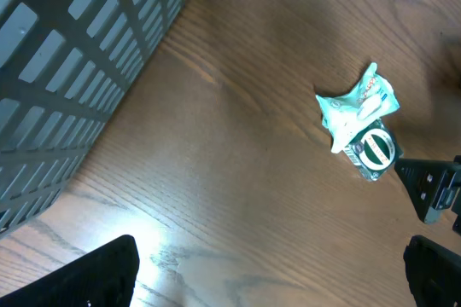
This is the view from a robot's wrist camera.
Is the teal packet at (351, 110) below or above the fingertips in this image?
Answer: Above
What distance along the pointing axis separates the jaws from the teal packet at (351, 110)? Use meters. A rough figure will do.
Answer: 0.27 meters
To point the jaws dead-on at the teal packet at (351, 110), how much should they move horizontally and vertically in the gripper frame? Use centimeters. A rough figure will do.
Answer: Right: 10 centimeters / down: 3 centimeters
